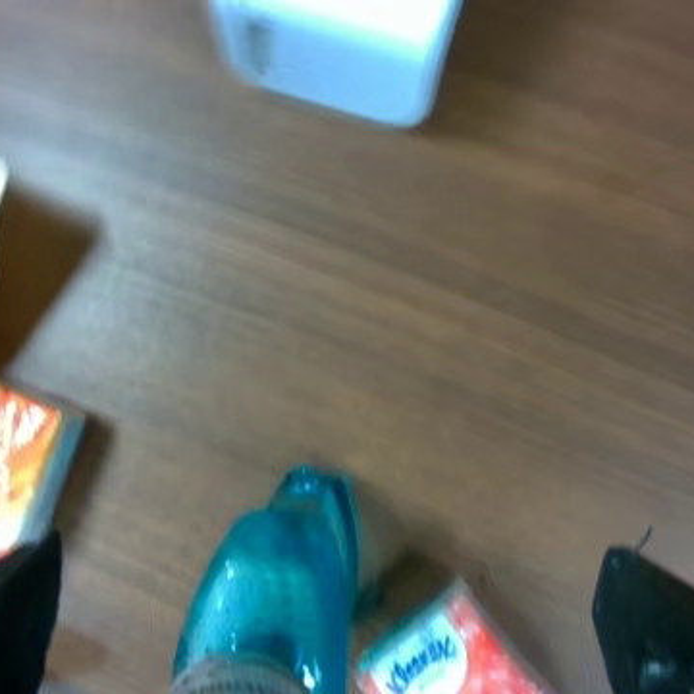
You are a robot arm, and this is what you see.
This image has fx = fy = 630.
Q: Taking image rows numbered from the top, is the row of the scanner minus the row of the bottle at pixel (284, 590) negative or positive?
A: negative
Q: Taking the top-left corner as the origin, which would have the maximum y pixel coordinate, the scanner or the bottle at pixel (284, 590)?
A: the bottle
Q: If an editor dragged the two together until they overlapped, respecting occlusion by depth, which of the bottle at pixel (284, 590) or the scanner would get covered?
A: the scanner
